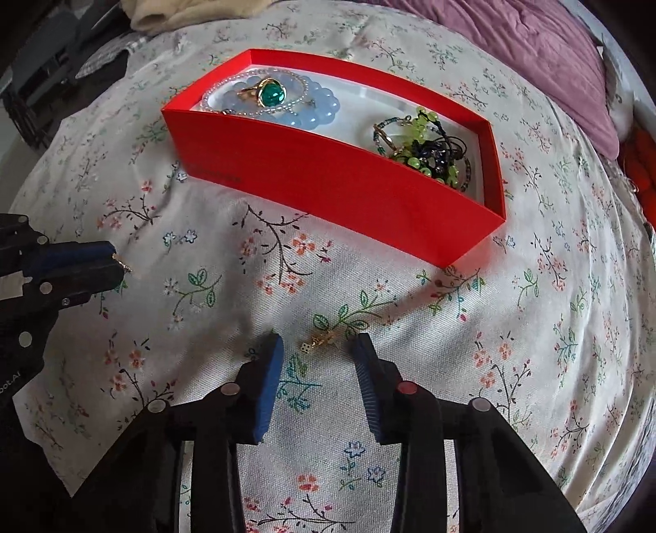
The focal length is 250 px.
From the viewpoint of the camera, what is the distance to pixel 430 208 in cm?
10.1

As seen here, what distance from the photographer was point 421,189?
9.4 centimetres

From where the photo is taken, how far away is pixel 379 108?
134 millimetres

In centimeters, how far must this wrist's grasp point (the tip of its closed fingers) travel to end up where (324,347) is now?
0.9

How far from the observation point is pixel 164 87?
186mm

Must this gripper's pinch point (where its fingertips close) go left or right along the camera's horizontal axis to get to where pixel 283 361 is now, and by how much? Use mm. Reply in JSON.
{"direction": "left", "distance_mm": 20}

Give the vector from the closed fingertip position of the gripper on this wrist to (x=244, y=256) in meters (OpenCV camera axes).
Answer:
(-0.042, -0.048, 0.000)

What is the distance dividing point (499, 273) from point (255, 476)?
0.596ft

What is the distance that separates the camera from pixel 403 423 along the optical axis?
0.065 m

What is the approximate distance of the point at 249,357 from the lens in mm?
112

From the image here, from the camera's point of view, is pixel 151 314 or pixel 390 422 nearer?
pixel 390 422

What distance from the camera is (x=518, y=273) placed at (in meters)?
0.135

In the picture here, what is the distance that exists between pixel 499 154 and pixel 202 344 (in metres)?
0.289

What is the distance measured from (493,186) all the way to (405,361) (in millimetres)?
101

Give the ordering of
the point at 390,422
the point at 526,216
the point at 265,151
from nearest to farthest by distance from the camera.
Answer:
the point at 390,422 → the point at 265,151 → the point at 526,216

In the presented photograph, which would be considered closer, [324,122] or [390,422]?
[390,422]

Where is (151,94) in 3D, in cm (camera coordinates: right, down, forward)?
(-19.7, -21.2, 18.3)

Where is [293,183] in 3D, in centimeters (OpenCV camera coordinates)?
(-1.4, -4.8, 12.2)

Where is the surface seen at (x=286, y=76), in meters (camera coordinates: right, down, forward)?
(-0.023, -0.134, 0.128)

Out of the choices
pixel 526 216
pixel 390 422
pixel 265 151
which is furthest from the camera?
pixel 526 216

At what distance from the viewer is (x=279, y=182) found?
125 millimetres

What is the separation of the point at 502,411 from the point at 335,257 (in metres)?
0.141

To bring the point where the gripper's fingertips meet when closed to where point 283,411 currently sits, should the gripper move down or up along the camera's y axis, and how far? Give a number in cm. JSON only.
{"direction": "down", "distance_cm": 2.9}

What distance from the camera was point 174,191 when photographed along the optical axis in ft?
0.464

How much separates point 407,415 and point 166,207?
17.0 centimetres

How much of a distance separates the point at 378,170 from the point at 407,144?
0.143 feet
